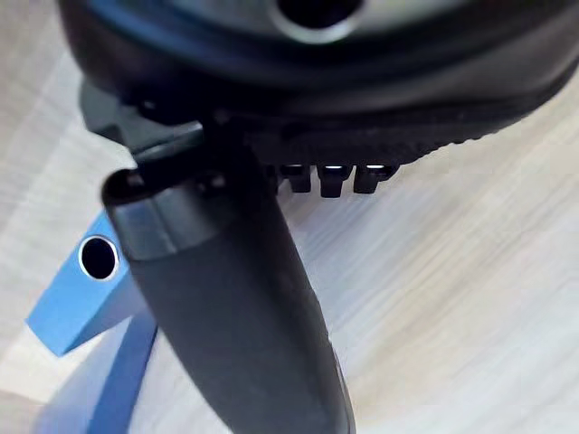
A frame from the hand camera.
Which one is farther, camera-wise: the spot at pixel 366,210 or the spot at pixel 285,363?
The spot at pixel 366,210
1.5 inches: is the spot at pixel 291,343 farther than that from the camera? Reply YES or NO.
YES
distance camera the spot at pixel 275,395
2.4 inches
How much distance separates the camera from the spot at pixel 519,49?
1.7 inches
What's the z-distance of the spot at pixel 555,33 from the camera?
1.7 inches
